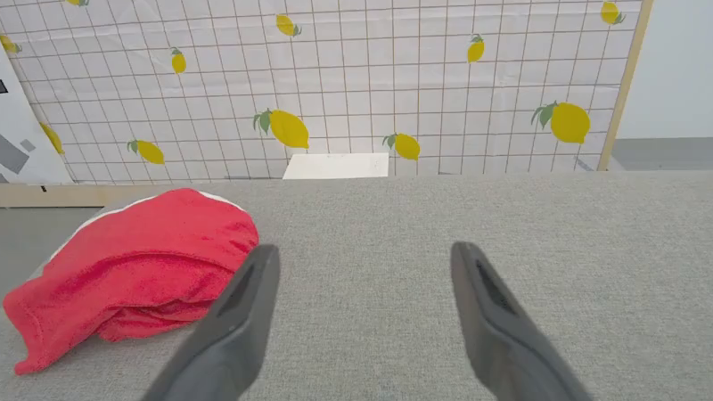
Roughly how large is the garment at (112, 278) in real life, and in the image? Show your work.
Actual size ≈ 17.6 cm
Endpoints: (6, 312), (257, 232)
Size in the image = sqrt((257 - 6)^2 + (312 - 232)^2) = 263 px
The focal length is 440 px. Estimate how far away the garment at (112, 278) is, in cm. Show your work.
Depth = focal length * actual size / size in the image = 440 * 17.6 / 263 = 29.4 cm
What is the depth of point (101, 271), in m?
0.279
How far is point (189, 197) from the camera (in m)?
0.335
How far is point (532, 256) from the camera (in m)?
0.323
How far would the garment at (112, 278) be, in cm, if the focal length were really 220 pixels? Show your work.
Depth = focal length * actual size / size in the image = 220 * 17.6 / 263 = 14.7 cm
